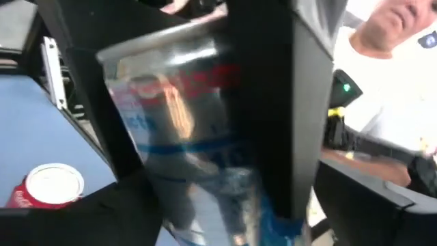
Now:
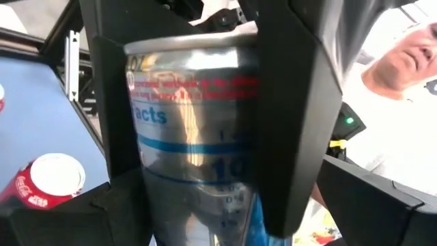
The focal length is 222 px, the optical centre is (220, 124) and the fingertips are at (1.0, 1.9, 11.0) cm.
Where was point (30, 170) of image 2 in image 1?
[26, 184]
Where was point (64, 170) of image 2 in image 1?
[61, 179]
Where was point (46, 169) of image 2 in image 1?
[43, 181]
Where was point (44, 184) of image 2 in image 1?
[42, 195]
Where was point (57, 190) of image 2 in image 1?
[56, 199]
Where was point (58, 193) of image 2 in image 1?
[58, 201]
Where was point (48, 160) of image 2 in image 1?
[43, 171]
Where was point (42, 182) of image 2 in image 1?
[40, 194]
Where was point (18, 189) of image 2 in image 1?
[18, 203]
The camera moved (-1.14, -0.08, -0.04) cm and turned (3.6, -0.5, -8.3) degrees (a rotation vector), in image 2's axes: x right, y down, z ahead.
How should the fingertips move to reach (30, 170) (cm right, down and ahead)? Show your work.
Same point in image 1: (26, 184)
Lens distortion: small
Without the rotation = (26, 184) rotated by (-3.6, 0.5, 8.3) degrees = (19, 170)
Disparity in x = 19 - 30 = -11 px
Pixels from centre = 19 - 220 = -201 px
Depth = (focal length * move right - pixels from centre * move ahead) / disparity = (222 * (-1.14) - (-201) * (-0.04)) / (-11) = (-253.08 - 8.04) / (-11) = -261.12 / (-11) = 23.7 cm
Right of the camera ~ -20.6 cm
Down from the camera ~ 4.9 cm
Offset = (right, down, depth) - fingertips = (-20.6, 4.9, 23.7) - (1.0, 1.9, 11.0) = (-21.6, 3.0, 12.7) cm
Would closing now pinch that exact spot? no
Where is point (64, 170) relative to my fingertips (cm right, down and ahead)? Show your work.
Same point in image 1: (61, 179)
Lens distortion: small
Without the rotation = (61, 179) rotated by (-3.6, 0.5, 8.3) degrees = (54, 170)
Disparity in x = 54 - 64 = -10 px
Pixels from centre = 54 - 220 = -166 px
Depth = (focal length * move right - pixels from centre * move ahead) / disparity = (222 * (-1.14) - (-166) * (-0.04)) / (-10) = (-253.08 - 6.64) / (-10) = -259.72 / (-10) = 26.0 cm
Right of the camera ~ -18.5 cm
Down from the camera ~ 5.4 cm
Offset = (right, down, depth) - fingertips = (-18.5, 5.4, 26.0) - (1.0, 1.9, 11.0) = (-19.5, 3.5, 15.0) cm
Would closing now pinch that exact spot? no
